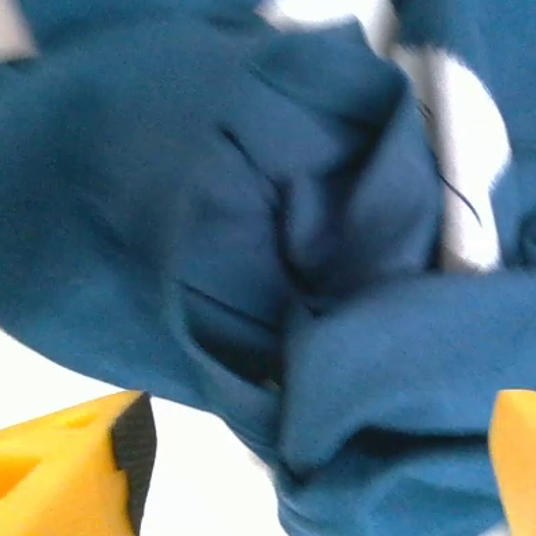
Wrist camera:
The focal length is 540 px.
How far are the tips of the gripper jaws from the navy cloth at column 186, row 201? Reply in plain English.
The distance from the fingertips to the navy cloth at column 186, row 201 is 80 millimeters.
